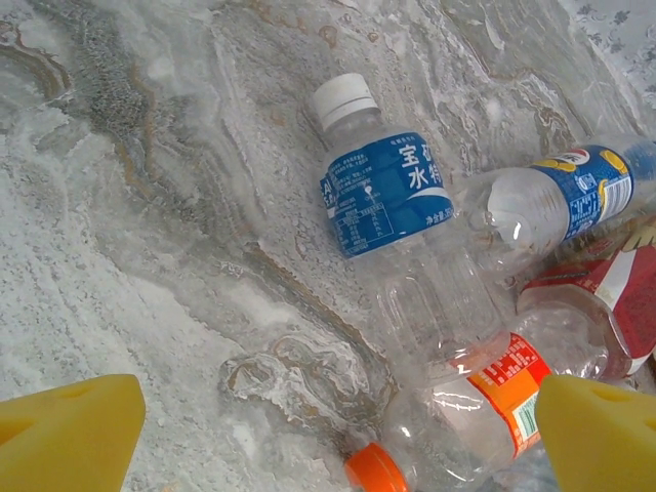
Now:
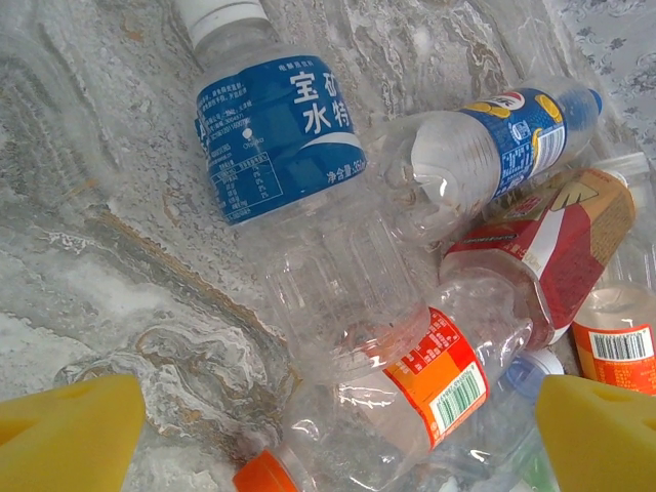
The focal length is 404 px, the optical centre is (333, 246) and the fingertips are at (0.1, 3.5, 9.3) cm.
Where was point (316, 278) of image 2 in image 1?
[415, 300]
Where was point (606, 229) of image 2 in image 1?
out of view
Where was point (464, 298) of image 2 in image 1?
[541, 327]
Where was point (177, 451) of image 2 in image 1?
[300, 439]
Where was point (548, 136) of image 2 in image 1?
[615, 186]
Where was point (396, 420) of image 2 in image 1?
[482, 423]
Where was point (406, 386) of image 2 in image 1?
[491, 395]
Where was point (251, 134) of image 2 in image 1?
[371, 190]
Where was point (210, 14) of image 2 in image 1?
[340, 107]
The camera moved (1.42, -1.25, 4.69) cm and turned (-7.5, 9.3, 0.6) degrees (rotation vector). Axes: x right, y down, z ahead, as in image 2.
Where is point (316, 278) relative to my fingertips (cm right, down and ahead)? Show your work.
In image 1: (415, 300)
Lens distortion: small
Without the rotation = (415, 300) rotated by (7.5, -9.3, -0.6) degrees = (348, 246)
Disparity in x = 348 - 316 = 32 px
Pixels from centre = 348 - 333 = 15 px
Depth = (focal length * move right - pixels from centre * move ahead) / disparity = (404 * 1.42 - 15 * 4.69) / 32 = (573.68 - 70.35) / 32 = 503.33 / 32 = 15.7 cm
Right of the camera = (x - centre x) * depth / focal length = (316 - 333) * 15.7 / 404 = -0.7 cm
Down from the camera = (y - centre y) * depth / focal length = (278 - 246) * 15.7 / 404 = 1.2 cm
Offset = (right, down, depth) - fingertips = (-0.7, 1.2, 15.7) - (0.1, 3.5, 9.3) = (-0.8, -2.3, 6.4) cm
Between the fingers? no
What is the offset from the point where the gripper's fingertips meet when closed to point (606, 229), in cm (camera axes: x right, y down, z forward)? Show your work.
In image 1: out of view, so can't triangulate
Depth by eye ≈ 24.6 cm
Right of the camera ≈ 16.9 cm
Down from the camera ≈ -1.1 cm
Offset = (right, down, depth) - fingertips = (16.9, -1.1, 24.6) - (0.1, 3.5, 9.3) = (16.8, -4.6, 15.3) cm
Between the fingers? no
